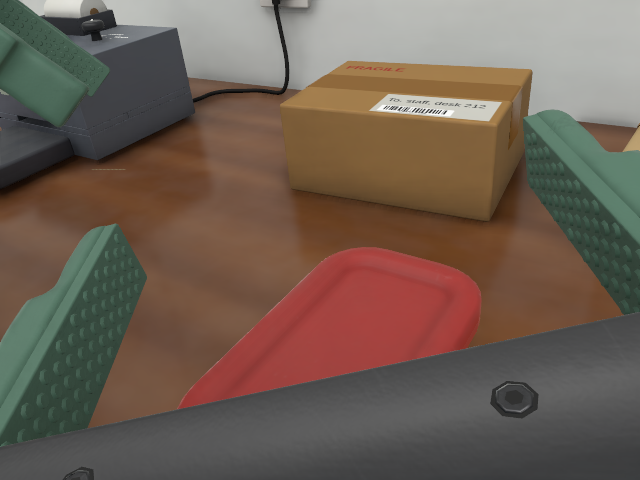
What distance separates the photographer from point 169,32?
709 mm

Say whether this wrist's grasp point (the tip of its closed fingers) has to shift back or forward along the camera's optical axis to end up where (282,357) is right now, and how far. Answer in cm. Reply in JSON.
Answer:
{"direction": "forward", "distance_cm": 12.0}

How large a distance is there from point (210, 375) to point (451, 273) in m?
0.142

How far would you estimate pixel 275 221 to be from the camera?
1.681ft

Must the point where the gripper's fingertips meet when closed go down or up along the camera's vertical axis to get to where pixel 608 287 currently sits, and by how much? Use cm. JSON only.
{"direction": "down", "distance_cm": 2.0}

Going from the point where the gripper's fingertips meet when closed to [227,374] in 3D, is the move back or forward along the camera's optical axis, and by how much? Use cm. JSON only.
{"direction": "forward", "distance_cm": 10.8}

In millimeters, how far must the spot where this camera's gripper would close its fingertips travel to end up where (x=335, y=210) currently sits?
368

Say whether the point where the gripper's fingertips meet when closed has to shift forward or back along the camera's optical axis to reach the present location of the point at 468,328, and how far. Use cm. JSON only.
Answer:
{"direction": "forward", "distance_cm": 12.4}

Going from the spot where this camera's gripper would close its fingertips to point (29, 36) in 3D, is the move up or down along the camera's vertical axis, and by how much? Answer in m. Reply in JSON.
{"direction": "up", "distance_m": 0.107}

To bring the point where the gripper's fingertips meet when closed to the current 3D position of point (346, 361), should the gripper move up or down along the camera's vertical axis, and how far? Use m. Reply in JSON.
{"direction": "down", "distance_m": 0.068}

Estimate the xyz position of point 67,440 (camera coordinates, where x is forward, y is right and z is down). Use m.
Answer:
(0.070, -0.032, 0.025)

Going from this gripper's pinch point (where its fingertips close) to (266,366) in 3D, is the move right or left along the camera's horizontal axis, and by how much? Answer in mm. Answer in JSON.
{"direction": "left", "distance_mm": 26}

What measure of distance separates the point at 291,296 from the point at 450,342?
0.090 m

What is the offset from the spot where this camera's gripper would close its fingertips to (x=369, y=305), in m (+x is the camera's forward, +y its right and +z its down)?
(0.147, 0.027, 0.046)

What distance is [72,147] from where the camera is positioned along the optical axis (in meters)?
0.677

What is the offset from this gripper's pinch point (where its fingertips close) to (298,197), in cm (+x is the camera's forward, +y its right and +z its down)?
(39.6, -2.1, -3.2)

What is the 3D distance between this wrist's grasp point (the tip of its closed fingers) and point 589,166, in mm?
68

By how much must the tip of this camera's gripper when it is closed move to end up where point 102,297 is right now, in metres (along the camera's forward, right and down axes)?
(-0.015, -0.054, 0.024)

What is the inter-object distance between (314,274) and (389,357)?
0.076 m

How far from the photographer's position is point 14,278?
1.545 ft
